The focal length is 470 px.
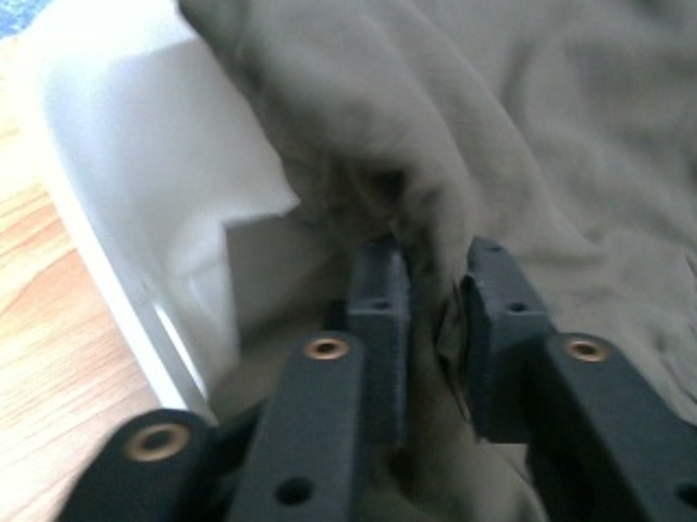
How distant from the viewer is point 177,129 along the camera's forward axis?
125 millimetres

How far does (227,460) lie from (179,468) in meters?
0.010

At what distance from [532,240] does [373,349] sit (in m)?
0.081

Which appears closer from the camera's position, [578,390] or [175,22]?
[578,390]

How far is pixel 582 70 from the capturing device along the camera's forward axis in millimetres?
172

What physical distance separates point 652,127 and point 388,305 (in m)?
0.158

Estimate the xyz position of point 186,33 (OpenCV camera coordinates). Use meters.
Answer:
(-0.036, -0.051, 0.109)

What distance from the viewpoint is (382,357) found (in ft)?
0.245

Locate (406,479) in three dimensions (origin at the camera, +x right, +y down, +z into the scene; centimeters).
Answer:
(1.0, 3.9, 8.2)

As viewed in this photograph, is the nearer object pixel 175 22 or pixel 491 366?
pixel 491 366

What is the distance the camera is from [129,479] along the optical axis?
2.09 inches

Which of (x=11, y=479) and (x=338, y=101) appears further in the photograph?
(x=11, y=479)

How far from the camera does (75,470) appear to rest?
0.496 feet

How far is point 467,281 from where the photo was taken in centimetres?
8.5

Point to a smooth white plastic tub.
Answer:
(129, 218)

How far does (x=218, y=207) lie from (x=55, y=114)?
5.3 cm

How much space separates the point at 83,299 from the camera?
177mm

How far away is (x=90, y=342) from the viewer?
0.557 feet
